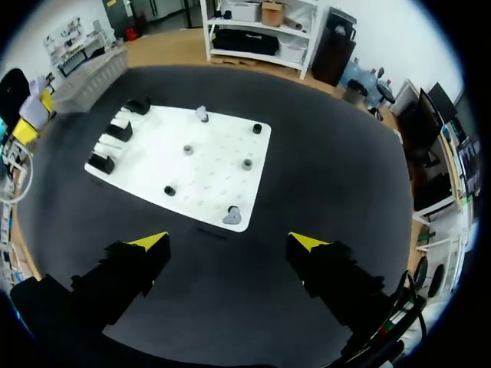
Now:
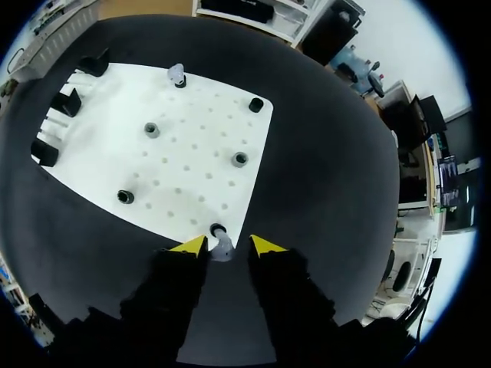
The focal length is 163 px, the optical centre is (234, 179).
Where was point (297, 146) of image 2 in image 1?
[293, 154]
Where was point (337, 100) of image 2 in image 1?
[329, 114]
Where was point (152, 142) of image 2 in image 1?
[188, 158]
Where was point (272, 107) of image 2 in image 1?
[270, 129]
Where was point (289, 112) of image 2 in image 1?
[285, 130]
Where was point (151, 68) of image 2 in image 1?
[182, 109]
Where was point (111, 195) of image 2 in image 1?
[158, 191]
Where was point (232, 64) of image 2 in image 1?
[239, 102]
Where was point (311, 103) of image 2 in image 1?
[304, 121]
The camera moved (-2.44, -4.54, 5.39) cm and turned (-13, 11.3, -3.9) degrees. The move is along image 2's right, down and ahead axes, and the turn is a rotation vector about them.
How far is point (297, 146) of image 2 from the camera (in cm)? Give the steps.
Match in image 1: (293, 154)
Lens distortion: small
Without the rotation = (293, 154) rotated by (13, -11.3, 3.9) degrees = (264, 120)
Disparity in x = 264 - 297 = -33 px
Pixels from centre = 264 - 234 = 30 px
Depth = (focal length × move right - pixels from centre × move ahead) / disparity = (163 × (-2.44) - 30 × 5.39) / (-33) = (-397.72 - 161.7) / (-33) = -559.42 / (-33) = 17.0 cm
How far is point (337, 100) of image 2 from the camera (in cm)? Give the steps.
Match in image 1: (329, 114)
Lens distortion: too large to triangulate
Depth ≈ 20.3 cm
